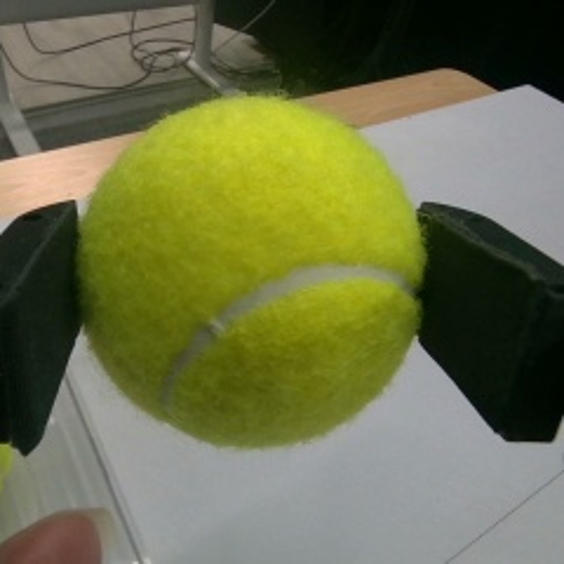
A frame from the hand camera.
(1) Before I do anything, I need to know how wide the yellow tennis ball near column 250, row 266 is. I need it in centimetres. No need to be exact. Digits only.
Solution: 6
(2) Camera-to-yellow tennis ball near column 250, row 266 range? I need it in centimetres. No need to be exact. Digits only.
Solution: 7
